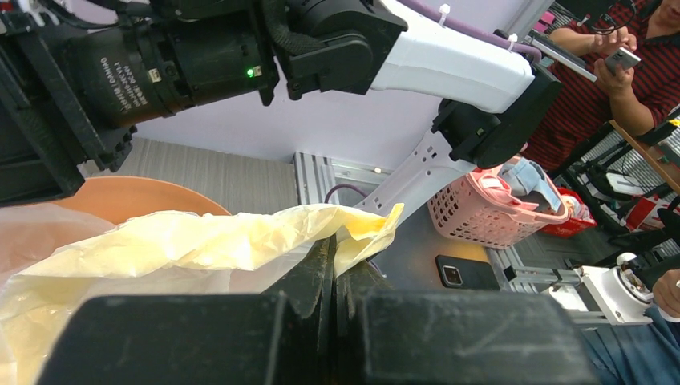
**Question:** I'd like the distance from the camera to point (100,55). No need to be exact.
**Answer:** 19 centimeters

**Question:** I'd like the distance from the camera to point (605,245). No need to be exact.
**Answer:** 292 centimeters

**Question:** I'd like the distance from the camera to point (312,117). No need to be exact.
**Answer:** 75 centimeters

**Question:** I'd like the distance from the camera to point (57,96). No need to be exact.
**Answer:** 18 centimeters

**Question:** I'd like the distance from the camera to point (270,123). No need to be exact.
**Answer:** 73 centimeters

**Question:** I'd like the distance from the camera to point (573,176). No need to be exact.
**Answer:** 335 centimeters

